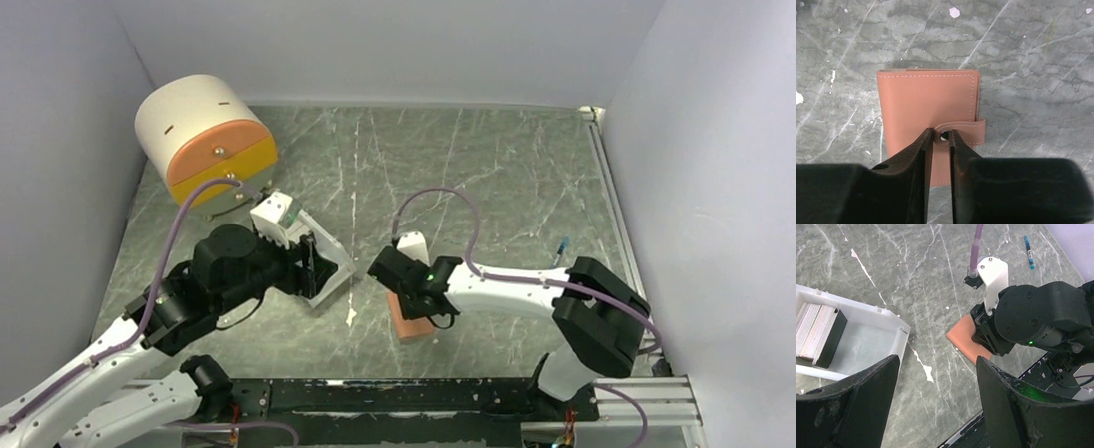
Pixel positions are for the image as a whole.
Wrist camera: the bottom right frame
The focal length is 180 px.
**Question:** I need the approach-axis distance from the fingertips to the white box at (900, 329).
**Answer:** Approx. 0.138 metres.

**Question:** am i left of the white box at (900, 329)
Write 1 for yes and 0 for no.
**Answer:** 0

